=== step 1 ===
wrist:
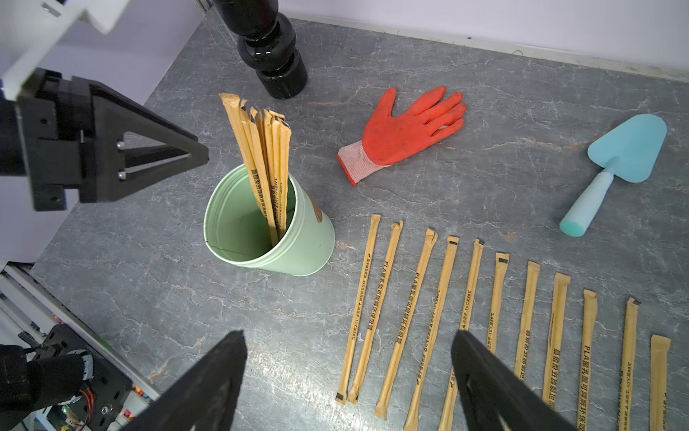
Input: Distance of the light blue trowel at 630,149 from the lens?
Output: 326 millimetres
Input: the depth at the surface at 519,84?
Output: 400 millimetres
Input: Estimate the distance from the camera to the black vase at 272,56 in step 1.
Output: 399 millimetres
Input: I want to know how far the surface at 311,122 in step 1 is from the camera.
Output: 458 millimetres
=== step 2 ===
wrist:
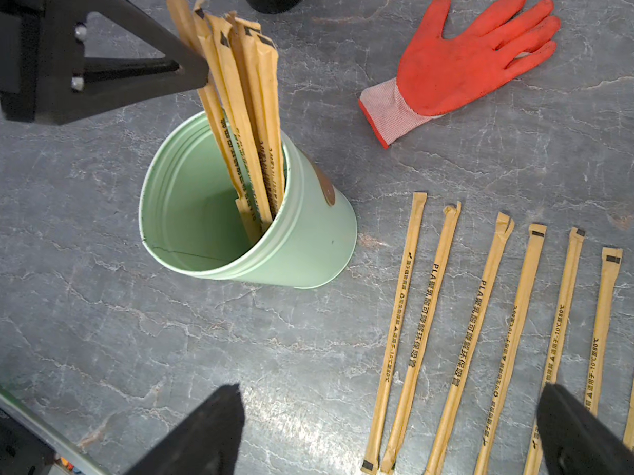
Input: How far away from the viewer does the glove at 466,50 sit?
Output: 334 millimetres
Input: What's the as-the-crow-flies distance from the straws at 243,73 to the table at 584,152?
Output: 311 millimetres
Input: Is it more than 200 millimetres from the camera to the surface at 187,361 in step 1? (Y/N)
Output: Y
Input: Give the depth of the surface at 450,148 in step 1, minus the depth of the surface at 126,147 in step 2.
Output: -93 millimetres
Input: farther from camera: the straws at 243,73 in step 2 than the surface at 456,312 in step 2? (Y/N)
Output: N
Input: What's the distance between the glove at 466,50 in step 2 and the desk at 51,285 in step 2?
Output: 538 millimetres
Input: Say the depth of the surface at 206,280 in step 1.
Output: 402 millimetres
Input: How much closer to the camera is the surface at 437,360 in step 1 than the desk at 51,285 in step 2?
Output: 171 millimetres
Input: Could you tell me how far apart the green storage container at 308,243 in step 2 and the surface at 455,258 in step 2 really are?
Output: 152 millimetres
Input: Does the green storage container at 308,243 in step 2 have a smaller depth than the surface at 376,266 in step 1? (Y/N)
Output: Y
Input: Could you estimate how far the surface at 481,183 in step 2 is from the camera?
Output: 316 millimetres
